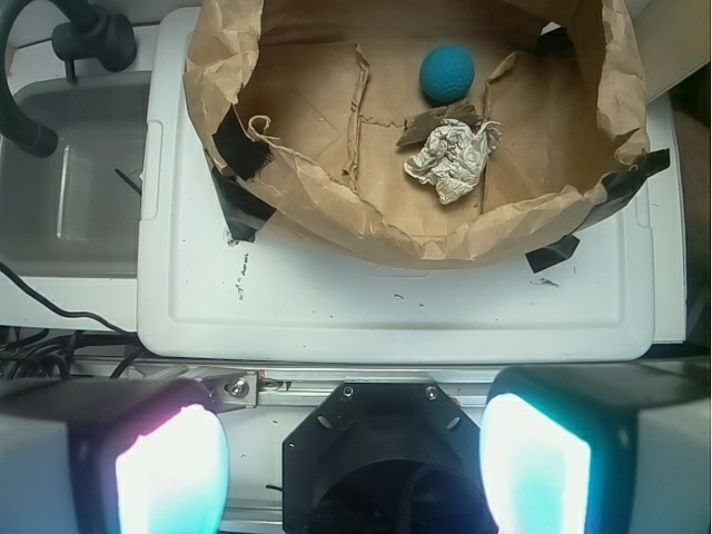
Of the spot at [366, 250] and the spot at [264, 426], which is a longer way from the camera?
The spot at [264, 426].
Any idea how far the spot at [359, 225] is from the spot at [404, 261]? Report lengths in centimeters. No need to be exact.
~3cm.
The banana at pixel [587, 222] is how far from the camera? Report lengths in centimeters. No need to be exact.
Not found.
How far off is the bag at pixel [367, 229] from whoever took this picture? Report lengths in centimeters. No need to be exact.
~16cm.
